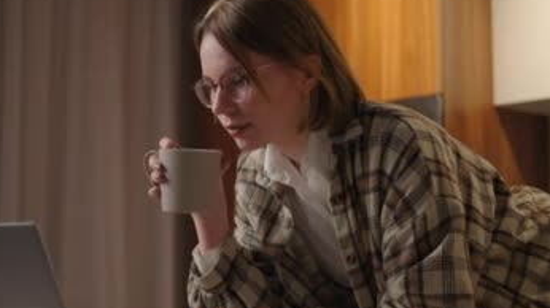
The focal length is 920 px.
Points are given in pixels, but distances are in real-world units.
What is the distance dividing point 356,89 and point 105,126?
2.14 m

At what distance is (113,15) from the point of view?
3.37 meters

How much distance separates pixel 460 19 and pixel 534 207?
1545mm

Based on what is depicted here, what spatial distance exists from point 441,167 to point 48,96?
2289mm

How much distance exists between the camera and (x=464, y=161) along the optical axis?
121 cm

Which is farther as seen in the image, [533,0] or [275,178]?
[533,0]

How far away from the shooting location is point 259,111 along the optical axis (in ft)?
4.04

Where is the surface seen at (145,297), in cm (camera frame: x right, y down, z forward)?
(-48, 53, 339)

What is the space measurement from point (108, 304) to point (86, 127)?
63 cm

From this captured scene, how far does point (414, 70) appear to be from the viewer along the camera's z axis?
2785 mm

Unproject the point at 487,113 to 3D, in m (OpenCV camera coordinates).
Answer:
(0.65, -0.12, 2.85)

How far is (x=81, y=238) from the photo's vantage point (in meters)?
3.21

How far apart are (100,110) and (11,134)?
0.37 m

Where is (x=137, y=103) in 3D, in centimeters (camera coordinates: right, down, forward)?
(-51, -19, 342)

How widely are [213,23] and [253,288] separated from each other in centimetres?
37

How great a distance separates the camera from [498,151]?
2846 mm

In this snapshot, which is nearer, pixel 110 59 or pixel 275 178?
pixel 275 178

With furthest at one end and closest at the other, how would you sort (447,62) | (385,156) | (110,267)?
(110,267) > (447,62) > (385,156)

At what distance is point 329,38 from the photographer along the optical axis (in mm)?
1294

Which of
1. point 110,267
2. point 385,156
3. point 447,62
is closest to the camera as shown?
point 385,156

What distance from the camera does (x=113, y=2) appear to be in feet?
11.1

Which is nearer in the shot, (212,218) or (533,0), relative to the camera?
(212,218)

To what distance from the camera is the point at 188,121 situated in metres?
3.63
